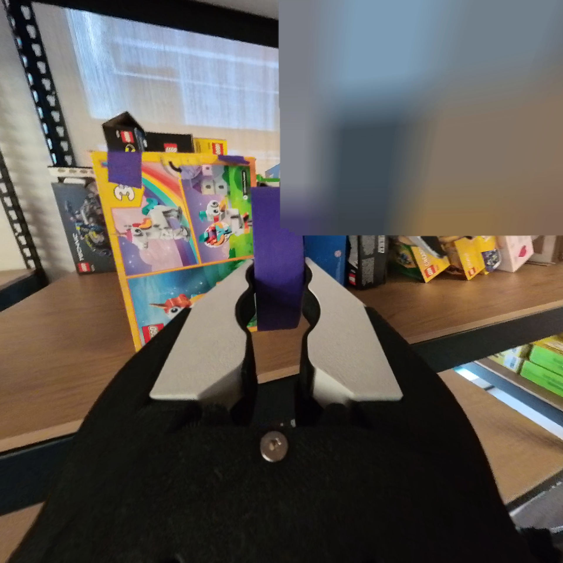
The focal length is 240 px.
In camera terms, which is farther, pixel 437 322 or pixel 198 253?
pixel 437 322

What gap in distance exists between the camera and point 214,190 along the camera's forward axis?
23.5 cm

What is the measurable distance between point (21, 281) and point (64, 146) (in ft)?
1.083

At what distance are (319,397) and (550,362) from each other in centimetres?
125.4

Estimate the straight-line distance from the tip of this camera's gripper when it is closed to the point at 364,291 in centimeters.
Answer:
29.9

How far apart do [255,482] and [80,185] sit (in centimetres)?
64.9

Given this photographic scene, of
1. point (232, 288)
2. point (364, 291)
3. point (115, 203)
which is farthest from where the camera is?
point (364, 291)

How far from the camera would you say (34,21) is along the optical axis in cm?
49.2

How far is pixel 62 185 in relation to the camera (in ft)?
1.575

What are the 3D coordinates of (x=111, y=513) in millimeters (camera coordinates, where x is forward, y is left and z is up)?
(42, 30, -41)

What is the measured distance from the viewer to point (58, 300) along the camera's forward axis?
39.4 centimetres

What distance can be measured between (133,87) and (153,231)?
613mm

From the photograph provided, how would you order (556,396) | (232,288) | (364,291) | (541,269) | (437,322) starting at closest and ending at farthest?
(232,288) < (437,322) < (364,291) < (541,269) < (556,396)

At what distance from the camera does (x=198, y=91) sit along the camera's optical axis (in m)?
0.638

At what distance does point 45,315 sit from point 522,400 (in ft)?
4.594

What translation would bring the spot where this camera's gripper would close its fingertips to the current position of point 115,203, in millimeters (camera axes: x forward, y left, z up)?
(55, 146, 54)

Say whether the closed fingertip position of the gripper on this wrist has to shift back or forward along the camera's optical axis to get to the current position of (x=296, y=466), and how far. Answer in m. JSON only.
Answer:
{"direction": "back", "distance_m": 0.106}

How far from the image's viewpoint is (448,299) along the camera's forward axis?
0.369 m

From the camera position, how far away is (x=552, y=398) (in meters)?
0.825

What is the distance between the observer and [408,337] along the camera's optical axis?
0.269 metres

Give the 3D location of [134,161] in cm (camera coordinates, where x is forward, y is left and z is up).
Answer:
(20.6, 12.8, 10.4)

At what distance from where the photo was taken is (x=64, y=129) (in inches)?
21.89

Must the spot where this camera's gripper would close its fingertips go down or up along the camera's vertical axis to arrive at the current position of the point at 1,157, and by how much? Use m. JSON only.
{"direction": "up", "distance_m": 0.263}

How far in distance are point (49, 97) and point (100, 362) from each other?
667mm

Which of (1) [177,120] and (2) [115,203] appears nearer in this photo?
(2) [115,203]

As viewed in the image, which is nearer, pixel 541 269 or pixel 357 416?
pixel 357 416

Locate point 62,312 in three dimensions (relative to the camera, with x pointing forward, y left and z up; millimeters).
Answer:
(350, 325, -45)
